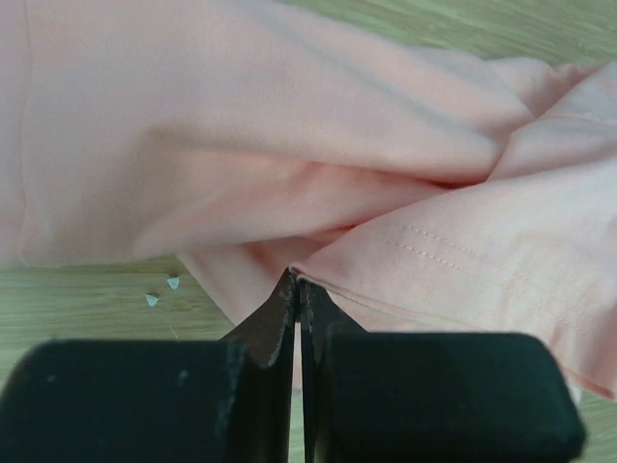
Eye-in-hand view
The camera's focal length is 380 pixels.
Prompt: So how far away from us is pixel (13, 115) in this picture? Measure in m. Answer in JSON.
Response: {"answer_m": 0.118}

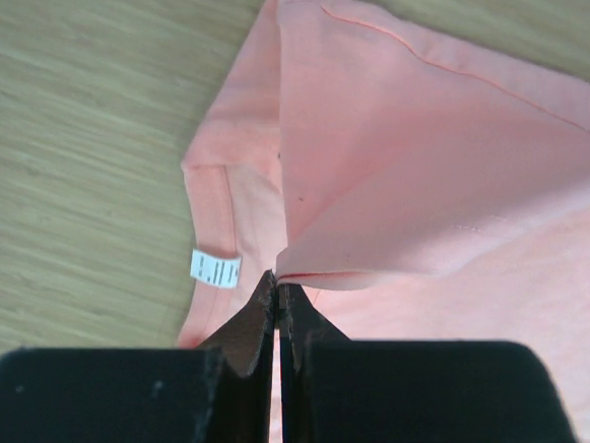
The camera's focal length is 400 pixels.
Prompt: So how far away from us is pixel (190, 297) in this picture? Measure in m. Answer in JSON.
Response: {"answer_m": 0.304}

